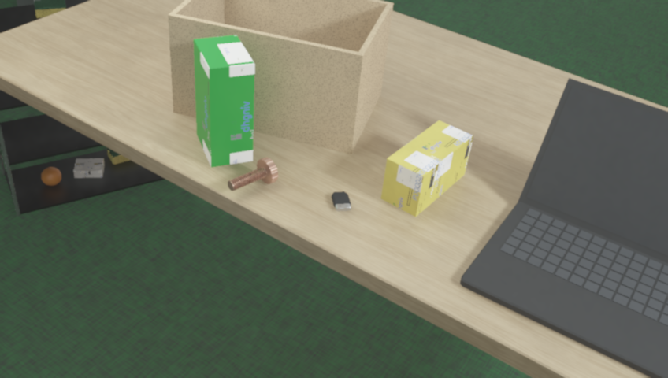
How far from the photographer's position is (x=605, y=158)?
3.341 feet

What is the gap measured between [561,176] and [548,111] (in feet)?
0.968

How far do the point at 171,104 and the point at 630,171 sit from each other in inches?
28.09

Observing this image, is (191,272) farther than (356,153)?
Yes

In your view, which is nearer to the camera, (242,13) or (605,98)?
(605,98)

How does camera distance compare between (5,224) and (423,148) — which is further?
(5,224)

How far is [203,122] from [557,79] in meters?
0.700

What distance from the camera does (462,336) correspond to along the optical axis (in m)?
0.905

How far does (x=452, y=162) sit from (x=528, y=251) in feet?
0.560

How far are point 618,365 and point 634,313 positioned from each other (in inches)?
3.28

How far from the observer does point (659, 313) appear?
916 mm

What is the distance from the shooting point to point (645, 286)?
0.951 m

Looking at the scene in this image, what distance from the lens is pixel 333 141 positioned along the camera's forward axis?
1.149 metres

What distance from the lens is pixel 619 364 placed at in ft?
2.823

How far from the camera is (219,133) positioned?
3.492ft

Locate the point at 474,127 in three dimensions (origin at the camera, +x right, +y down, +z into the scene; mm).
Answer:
(236, -102, 1245)

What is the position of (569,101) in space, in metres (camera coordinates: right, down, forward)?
(0.328, -0.122, 1.035)

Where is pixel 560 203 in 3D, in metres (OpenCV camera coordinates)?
(0.319, 0.021, 1.048)

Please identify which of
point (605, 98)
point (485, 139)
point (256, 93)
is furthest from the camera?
point (485, 139)

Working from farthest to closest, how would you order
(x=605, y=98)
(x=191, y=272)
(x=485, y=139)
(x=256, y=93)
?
(x=191, y=272) > (x=485, y=139) > (x=256, y=93) > (x=605, y=98)

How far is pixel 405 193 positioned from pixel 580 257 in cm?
24.8

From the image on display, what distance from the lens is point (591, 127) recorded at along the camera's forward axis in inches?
40.30

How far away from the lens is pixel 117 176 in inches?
100.80
